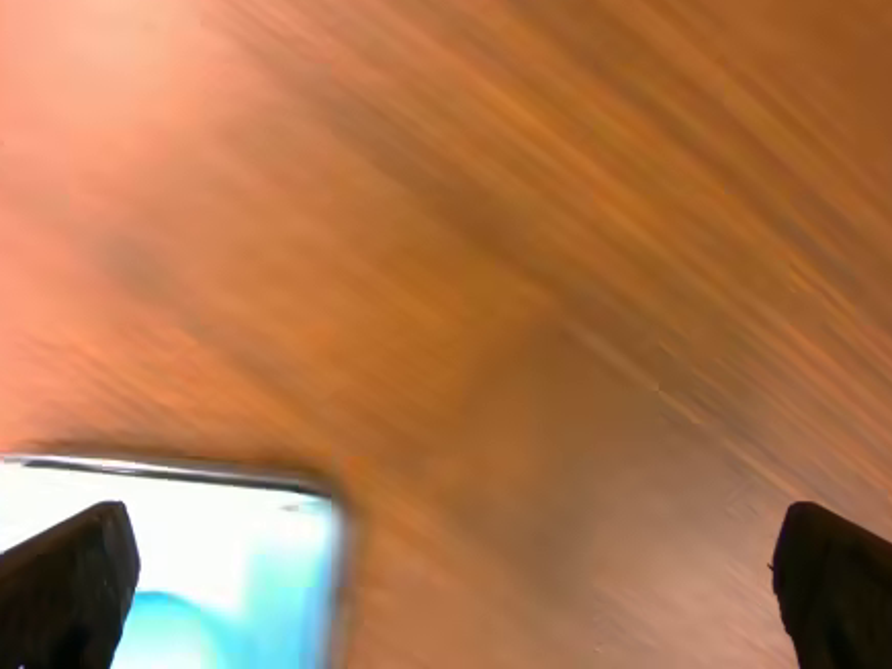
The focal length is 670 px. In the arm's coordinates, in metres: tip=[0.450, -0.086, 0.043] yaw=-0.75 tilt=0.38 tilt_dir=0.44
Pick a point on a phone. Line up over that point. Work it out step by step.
Phone: at (242, 537)
Going straight down, the gripper lands at: (423, 430)
Offset right in the picture ~ -0.040 m
Offset up in the picture ~ -0.023 m
Picture right, in the arm's axes = (cos(yaw), sin(yaw)) = (cos(-0.75), sin(-0.75)) = (0.732, -0.682)
Picture up, in the arm's axes = (-sin(yaw), cos(yaw)) = (0.682, 0.732)
Move = offset right * picture right + offset up * picture up = -0.040 * (0.732, -0.682) + (-0.023) * (0.682, 0.732) = (-0.045, 0.010) m
New position = tip + move = (0.450, -0.086) + (-0.045, 0.010) = (0.405, -0.076) m
Distance to move = sqrt((-0.045)**2 + 0.010**2) = 0.046 m
Lined up already (within 0.02 m)? 0.046 >= 0.02, so no
